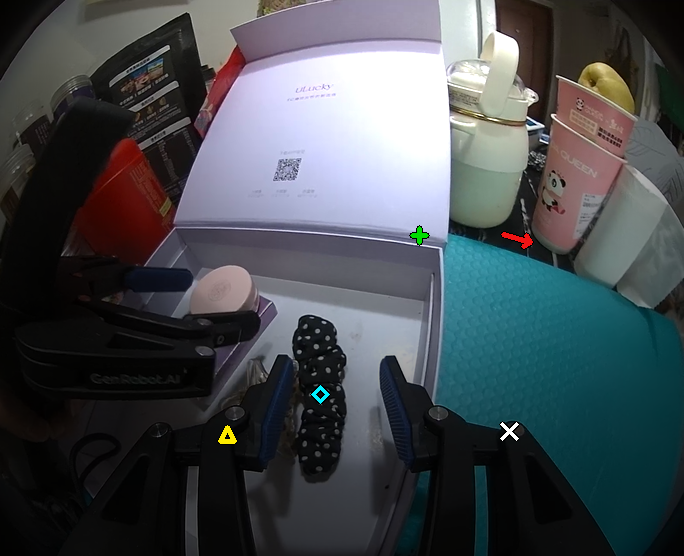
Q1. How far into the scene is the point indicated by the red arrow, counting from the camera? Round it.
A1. Roughly 23 cm.

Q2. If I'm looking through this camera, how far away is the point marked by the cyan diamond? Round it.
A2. Roughly 13 cm.

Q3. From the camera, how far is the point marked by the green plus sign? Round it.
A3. Roughly 15 cm.

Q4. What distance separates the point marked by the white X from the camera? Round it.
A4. Roughly 6 cm.

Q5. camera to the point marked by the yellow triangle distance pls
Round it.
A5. Roughly 6 cm.

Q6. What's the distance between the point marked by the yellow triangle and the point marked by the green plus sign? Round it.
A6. Roughly 14 cm.

